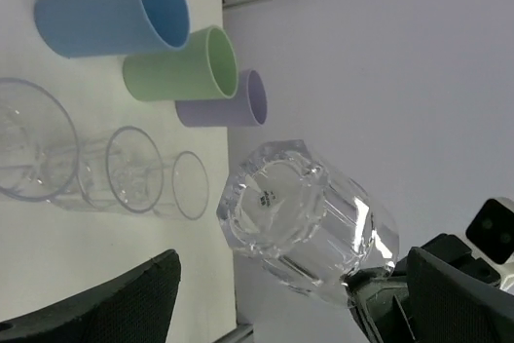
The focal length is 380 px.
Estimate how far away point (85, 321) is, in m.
0.082
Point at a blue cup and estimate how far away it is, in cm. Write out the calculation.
Pixel: (105, 13)
Opposite edges: (34, 18), (187, 10)
Size in pixels = √((187 - 34)² + (18 - 10)²) = 153 px
Real size ≈ 14.3 cm
Distance = focal length × real size / size in pixels = 380 × 14.3 / 153 = 35.5 cm
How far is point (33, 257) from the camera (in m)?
0.345
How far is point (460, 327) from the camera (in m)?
0.099
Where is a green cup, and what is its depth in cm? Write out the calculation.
Pixel: (201, 71)
Opposite edges: (122, 67), (236, 61)
Size in pixels = √((236 - 122)² + (67 - 61)²) = 114 px
Real size ≈ 14.5 cm
Distance = focal length × real size / size in pixels = 380 × 14.5 / 114 = 48.3 cm
